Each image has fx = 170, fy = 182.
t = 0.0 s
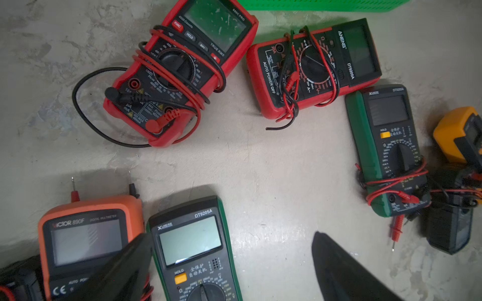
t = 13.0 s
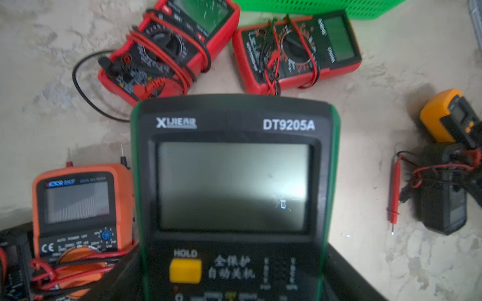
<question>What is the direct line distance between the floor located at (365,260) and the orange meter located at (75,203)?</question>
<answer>36.9 cm</answer>
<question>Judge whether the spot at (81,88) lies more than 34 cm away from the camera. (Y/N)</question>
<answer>N</answer>
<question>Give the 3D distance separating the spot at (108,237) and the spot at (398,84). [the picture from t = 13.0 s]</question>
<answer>46.1 cm</answer>
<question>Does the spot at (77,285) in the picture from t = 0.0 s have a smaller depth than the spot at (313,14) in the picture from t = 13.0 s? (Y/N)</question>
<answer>Y</answer>
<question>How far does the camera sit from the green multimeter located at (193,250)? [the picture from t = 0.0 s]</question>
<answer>18.5 cm</answer>
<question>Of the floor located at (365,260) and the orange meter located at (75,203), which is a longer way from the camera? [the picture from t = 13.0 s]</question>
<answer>the floor</answer>
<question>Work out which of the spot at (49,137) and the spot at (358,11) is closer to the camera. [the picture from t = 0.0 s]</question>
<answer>the spot at (49,137)</answer>
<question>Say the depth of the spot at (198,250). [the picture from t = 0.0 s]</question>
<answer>18.6 cm</answer>
